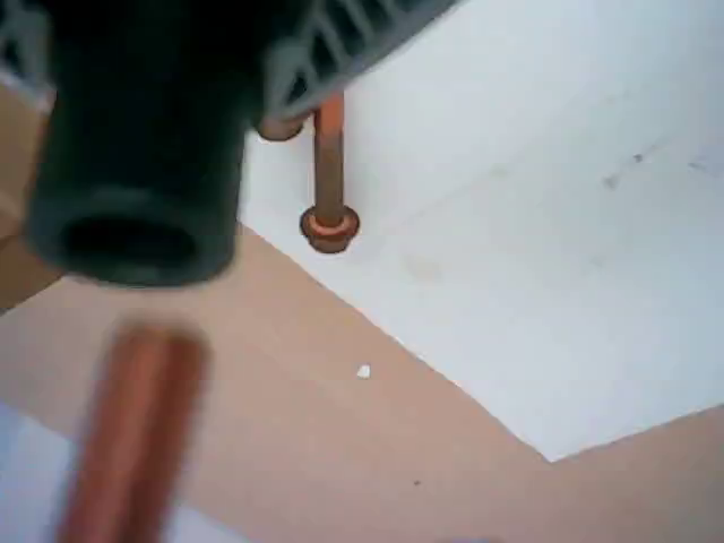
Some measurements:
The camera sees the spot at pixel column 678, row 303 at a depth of 32.1 cm.
